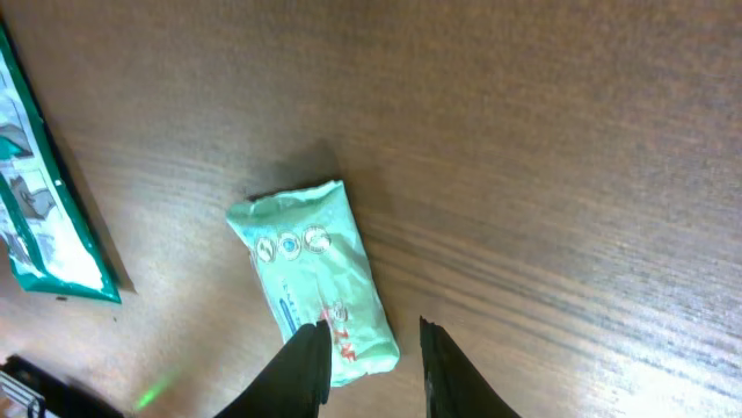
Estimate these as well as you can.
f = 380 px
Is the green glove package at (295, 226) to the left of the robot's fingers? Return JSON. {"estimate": true}
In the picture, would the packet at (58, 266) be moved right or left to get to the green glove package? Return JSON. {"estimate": "right"}
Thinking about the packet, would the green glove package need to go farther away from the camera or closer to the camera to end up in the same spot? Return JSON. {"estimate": "farther"}
